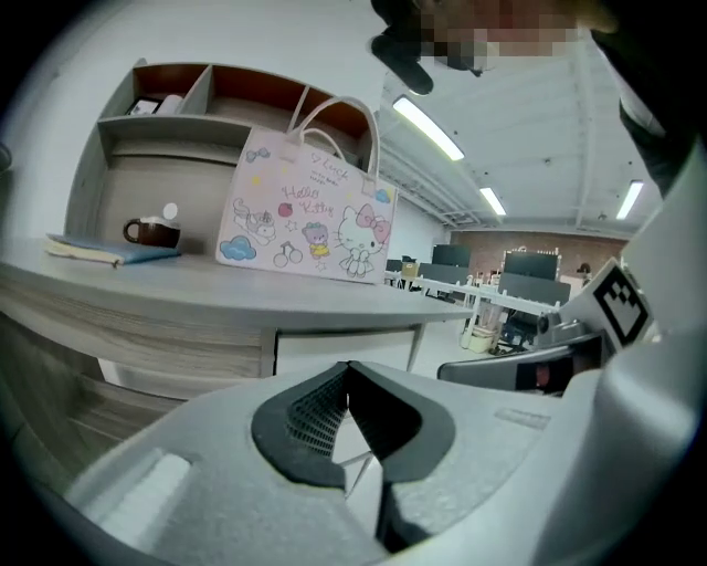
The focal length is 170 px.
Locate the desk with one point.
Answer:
[222, 289]

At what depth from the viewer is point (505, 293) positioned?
5.018ft

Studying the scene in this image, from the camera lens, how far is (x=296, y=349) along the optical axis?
15.2 cm

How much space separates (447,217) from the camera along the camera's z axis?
4.56 meters

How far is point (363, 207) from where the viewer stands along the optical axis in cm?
34.8

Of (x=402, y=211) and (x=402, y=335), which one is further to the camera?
(x=402, y=211)

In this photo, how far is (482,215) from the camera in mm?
3925

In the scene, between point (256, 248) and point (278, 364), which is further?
point (256, 248)

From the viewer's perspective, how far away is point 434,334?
2368 millimetres

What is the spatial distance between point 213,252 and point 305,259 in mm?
330

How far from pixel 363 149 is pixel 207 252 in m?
0.59

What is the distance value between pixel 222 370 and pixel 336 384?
111mm

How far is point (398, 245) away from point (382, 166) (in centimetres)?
197.8

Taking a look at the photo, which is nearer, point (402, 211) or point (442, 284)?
point (442, 284)

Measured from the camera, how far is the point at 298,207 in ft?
0.90

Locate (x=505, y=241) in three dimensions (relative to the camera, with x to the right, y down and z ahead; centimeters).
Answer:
(450.4, -112.6, 379.5)

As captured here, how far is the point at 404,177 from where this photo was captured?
3193 millimetres

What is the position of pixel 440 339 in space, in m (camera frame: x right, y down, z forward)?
(1.280, 0.872, 2.168)
